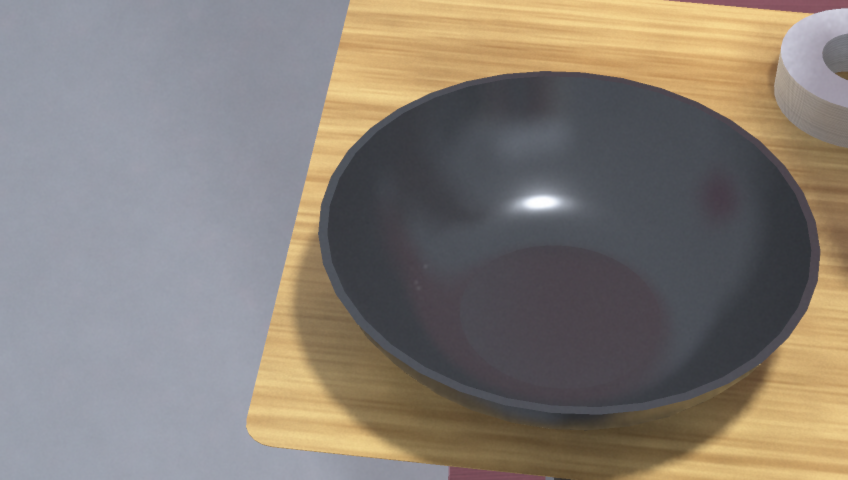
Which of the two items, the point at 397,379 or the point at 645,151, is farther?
the point at 645,151

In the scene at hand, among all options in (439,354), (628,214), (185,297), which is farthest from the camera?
(185,297)

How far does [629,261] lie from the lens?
2.368 ft

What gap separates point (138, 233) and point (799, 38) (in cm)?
125.9

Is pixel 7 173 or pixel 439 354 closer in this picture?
pixel 439 354

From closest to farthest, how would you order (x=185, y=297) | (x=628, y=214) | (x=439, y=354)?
(x=439, y=354) → (x=628, y=214) → (x=185, y=297)

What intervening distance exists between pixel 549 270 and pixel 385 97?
0.115 meters

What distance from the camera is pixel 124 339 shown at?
6.149 ft

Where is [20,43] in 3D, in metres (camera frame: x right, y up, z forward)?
(-0.431, 0.210, 2.189)

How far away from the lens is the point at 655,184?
28.74 inches

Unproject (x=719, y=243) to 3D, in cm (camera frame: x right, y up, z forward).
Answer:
(10.3, -0.1, 71.1)

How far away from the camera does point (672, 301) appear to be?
707mm

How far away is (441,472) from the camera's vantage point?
1767 millimetres

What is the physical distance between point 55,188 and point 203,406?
33.2 cm

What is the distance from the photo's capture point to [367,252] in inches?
27.33

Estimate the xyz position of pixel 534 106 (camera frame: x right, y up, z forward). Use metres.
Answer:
(0.040, 0.048, 0.735)

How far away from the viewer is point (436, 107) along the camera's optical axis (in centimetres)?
72.3

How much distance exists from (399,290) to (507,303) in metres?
0.038

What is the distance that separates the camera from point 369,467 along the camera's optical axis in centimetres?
176.9

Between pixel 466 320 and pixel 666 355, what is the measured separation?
0.069 meters

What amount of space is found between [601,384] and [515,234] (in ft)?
0.250

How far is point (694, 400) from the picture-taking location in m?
0.625
